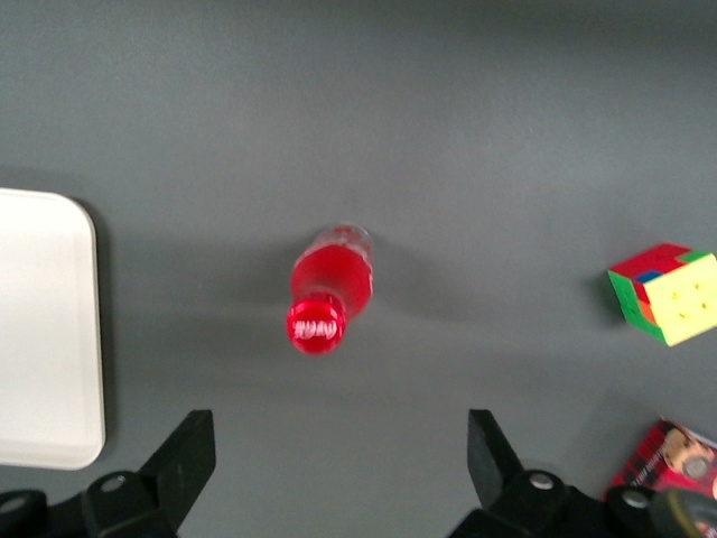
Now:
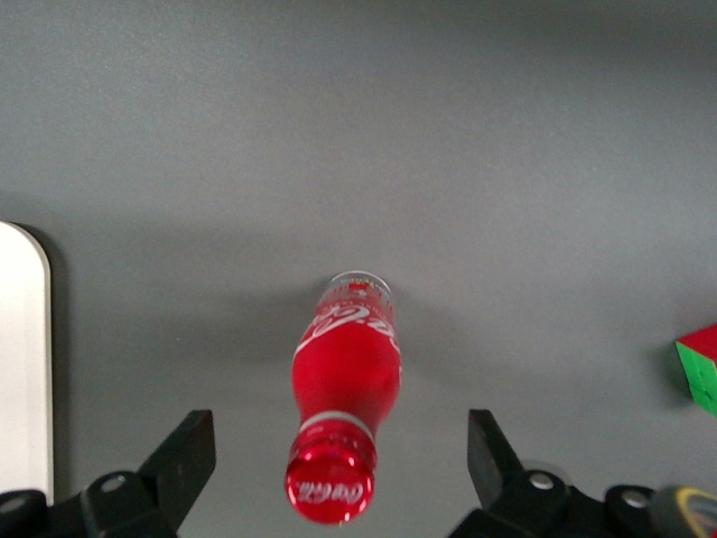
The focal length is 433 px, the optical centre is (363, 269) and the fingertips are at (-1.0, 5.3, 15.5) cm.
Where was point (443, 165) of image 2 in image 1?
[407, 132]
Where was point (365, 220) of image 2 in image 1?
[347, 180]
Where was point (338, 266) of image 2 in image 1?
[327, 219]
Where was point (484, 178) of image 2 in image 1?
[441, 142]
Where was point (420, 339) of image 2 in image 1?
[396, 277]
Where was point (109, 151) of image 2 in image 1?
[139, 134]
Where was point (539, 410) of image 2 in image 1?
[499, 334]
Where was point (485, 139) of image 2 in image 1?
[440, 110]
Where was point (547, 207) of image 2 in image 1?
[494, 163]
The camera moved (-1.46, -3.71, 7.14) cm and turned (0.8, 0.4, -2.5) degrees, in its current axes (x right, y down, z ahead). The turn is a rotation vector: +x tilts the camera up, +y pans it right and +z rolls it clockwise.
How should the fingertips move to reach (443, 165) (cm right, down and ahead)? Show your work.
Match in image 1: (407, 132)
Lens distortion: small
Corrected for the turn = (407, 132) rotated by (-0.8, -0.4, 2.5) degrees = (410, 141)
Shift in x = 410 - 443 = -33 px
Pixels from centre = 410 - 363 = 47 px
Depth = (focal length · move right - pixels from centre · move ahead) / shift = (433 · (-1.46) - 47 · 7.14) / (-33) = (-632.18 - 335.58) / (-33) = -967.76 / (-33) = 29.3 cm
Right of the camera = (x - centre x) · depth / focal length = (443 - 363) · 29.3 / 433 = 5.4 cm
Down from the camera = (y - centre y) · depth / focal length = (165 - 269) · 29.3 / 433 = -7.0 cm
From the fingertips = (right, down, depth) - fingertips = (5.4, -7.0, 29.3) - (-1.0, 5.3, 15.5) = (6.4, -12.3, 13.8) cm
Between the fingers? no
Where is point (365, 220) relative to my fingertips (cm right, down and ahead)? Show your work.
Match in image 1: (347, 180)
Lens distortion: small
Corrected for the turn = (347, 180) rotated by (-0.8, -0.4, 2.5) degrees = (348, 186)
Shift in y = 186 - 220 = -34 px
Pixels from centre = 186 - 269 = -83 px
Depth = (focal length · move down - pixels from centre · move ahead) / shift = (433 · (-3.71) - (-83) · 7.14) / (-34) = (-1606.43 - (-592.62)) / (-34) = -1013.81 / (-34) = 29.8 cm
Right of the camera = (x - centre x) · depth / focal length = (365 - 363) · 29.8 / 433 = 0.1 cm
Down from the camera = (y - centre y) · depth / focal length = (220 - 269) · 29.8 / 433 = -3.4 cm
From the fingertips = (right, down, depth) - fingertips = (0.1, -3.4, 29.8) - (-1.0, 5.3, 15.5) = (1.1, -8.7, 14.3) cm
Between the fingers? no
